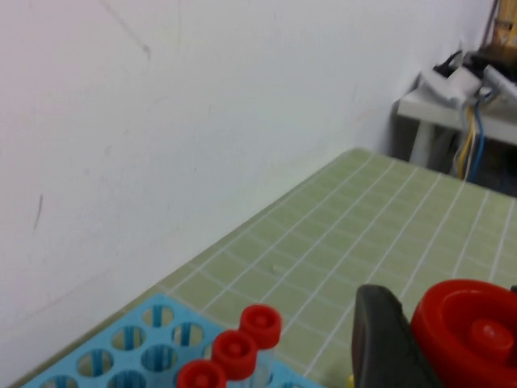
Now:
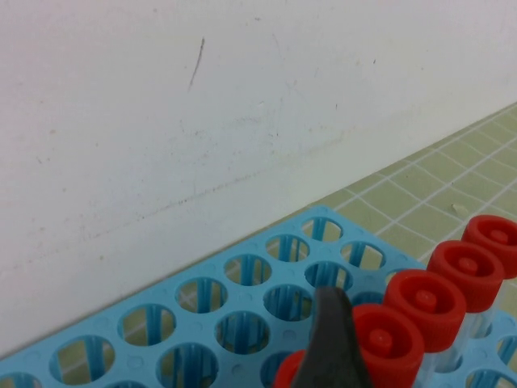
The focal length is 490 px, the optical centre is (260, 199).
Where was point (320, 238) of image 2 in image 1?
[157, 322]
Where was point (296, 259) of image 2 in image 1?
[137, 345]
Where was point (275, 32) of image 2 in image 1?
[102, 172]
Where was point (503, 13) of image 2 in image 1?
[302, 105]
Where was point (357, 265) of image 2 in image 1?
[184, 342]
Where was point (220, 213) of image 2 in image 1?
[76, 311]
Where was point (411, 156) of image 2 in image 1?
[245, 224]
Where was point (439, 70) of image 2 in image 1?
[255, 158]
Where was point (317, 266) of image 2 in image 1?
[151, 349]
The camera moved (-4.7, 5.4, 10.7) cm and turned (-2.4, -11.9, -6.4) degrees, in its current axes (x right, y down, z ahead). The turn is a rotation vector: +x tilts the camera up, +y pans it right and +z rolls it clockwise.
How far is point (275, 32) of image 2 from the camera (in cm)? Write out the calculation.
Same point in image 1: (102, 172)
Lens distortion: small
With the camera's turn undone = (102, 172) rotated by (2.4, 11.9, 6.4) degrees = (213, 142)
Disparity in y = 142 - 32 = 110 px
Pixels from centre = 142 - 199 = -57 px
Depth = (focal length * move down - pixels from centre * move ahead) / disparity = (490 * 5.4 - (-57) * 10.7) / 110 = (2646 - (-609.9)) / 110 = 3255.9 / 110 = 29.6 cm
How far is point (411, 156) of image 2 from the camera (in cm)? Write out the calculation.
Same point in image 1: (245, 224)
Lens distortion: small
With the camera's turn undone = (245, 224) rotated by (2.4, 11.9, 6.4) degrees = (346, 208)
Disparity in x = 346 - 411 = -65 px
Pixels from centre = 346 - 260 = 86 px
Depth = (focal length * move right - pixels from centre * move ahead) / disparity = (490 * (-4.7) - 86 * 10.7) / (-65) = (-2303 - 920.2) / (-65) = -3223.2 / (-65) = 49.6 cm
